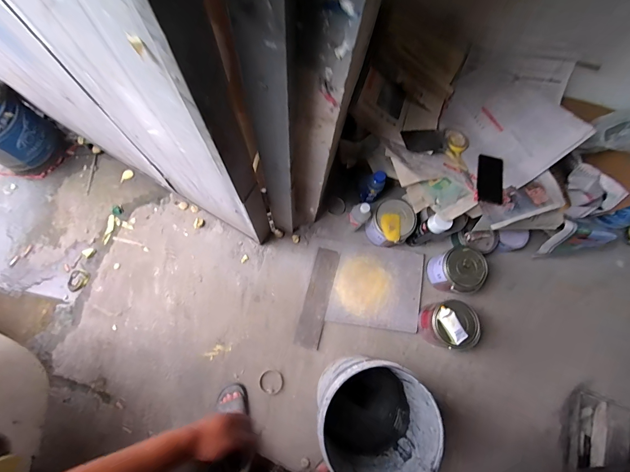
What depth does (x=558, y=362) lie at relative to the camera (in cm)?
123.9

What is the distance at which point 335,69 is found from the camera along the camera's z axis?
0.503 m

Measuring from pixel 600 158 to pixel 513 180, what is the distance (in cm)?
47.1

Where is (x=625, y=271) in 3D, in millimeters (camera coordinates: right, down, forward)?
(1347, 153, 1366)

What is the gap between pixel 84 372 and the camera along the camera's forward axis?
117.8cm

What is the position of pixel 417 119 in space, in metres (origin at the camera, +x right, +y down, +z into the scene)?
(0.324, -0.367, 0.991)

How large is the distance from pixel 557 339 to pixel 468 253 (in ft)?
1.922

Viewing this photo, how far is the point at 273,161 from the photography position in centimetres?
76.9

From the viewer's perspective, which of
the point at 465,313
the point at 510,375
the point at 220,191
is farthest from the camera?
the point at 510,375

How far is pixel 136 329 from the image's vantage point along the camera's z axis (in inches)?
46.97

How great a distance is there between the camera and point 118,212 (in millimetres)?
1379

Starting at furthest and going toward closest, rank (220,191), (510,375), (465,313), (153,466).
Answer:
(510,375) > (465,313) > (220,191) > (153,466)

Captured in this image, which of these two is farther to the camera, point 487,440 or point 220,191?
point 487,440

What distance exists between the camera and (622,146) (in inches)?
41.00

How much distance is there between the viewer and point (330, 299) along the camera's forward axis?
118.8 centimetres

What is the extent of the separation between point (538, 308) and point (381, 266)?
715mm

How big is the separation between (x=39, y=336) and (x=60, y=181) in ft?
2.111

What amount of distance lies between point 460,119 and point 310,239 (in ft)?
2.261

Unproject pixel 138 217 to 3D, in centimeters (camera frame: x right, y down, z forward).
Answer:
(-76.1, -8.0, 136.2)

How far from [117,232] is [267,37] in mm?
1250

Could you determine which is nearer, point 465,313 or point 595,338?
point 465,313

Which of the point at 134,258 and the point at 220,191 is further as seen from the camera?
the point at 134,258

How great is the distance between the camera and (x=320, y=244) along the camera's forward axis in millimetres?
1255
